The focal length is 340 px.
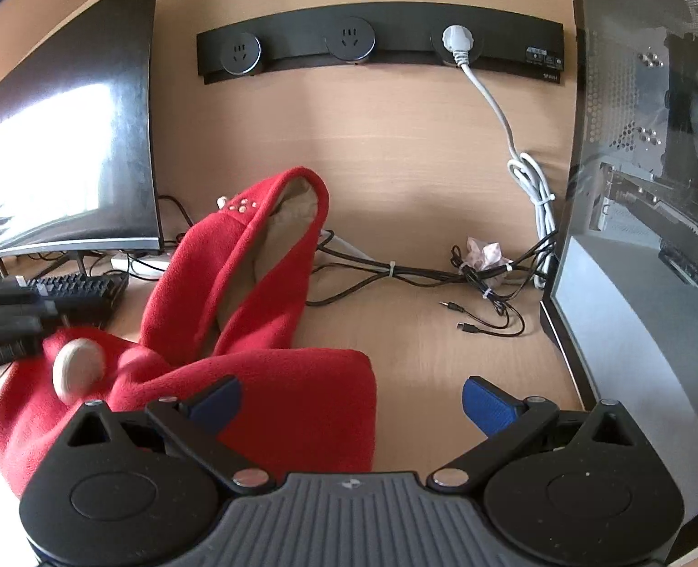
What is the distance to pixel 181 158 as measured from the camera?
41.0 centimetres

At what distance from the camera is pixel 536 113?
27.6cm

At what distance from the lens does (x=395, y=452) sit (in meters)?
0.236

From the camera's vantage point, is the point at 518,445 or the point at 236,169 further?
the point at 236,169

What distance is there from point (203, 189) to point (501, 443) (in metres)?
0.461

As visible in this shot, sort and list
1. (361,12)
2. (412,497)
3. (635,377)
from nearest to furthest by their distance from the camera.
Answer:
(412,497), (635,377), (361,12)

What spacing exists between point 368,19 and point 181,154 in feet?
0.986

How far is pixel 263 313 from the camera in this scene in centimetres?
28.5

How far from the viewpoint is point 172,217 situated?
1.481 ft

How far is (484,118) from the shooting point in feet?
0.980

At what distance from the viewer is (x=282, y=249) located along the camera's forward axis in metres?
0.286

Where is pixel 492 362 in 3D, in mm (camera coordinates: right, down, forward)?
(143, 78, 311)

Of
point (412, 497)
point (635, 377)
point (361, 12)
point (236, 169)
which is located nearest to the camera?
point (412, 497)

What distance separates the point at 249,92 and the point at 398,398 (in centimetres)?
37.3

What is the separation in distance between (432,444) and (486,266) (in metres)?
0.220

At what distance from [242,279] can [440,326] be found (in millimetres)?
216

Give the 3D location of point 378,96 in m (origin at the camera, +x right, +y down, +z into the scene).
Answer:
(0.029, -0.197, 0.318)

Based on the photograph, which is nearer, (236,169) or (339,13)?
(339,13)

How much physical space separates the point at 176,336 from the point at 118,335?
18.0 centimetres

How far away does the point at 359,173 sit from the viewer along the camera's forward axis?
36.7cm

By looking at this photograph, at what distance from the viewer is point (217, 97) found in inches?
14.15

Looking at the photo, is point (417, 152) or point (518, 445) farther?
point (417, 152)

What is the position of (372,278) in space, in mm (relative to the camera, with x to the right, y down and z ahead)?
(30, -7, 438)
